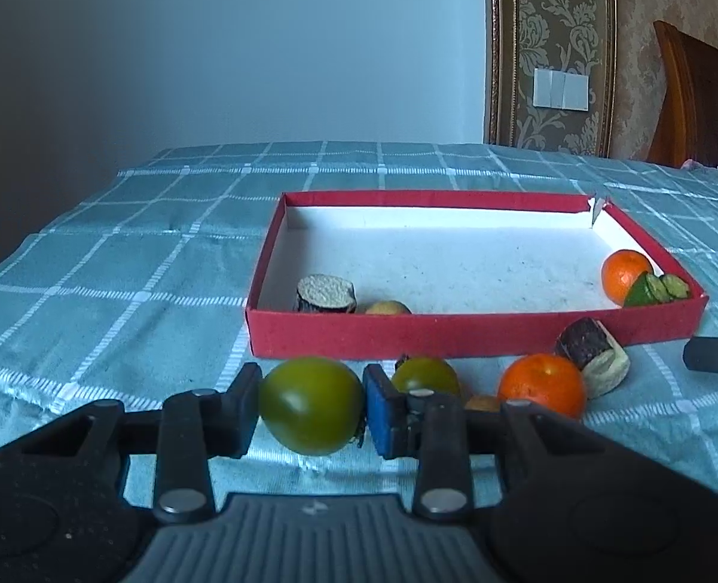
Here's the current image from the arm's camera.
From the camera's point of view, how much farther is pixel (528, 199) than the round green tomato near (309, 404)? 27.0 cm
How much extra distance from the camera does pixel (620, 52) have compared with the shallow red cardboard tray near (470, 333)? 69.7 cm
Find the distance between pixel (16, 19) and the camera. 58.2 cm
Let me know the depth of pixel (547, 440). 8.6 cm
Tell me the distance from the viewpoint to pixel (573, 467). 6.8 cm
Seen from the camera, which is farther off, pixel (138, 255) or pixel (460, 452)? Pixel (138, 255)
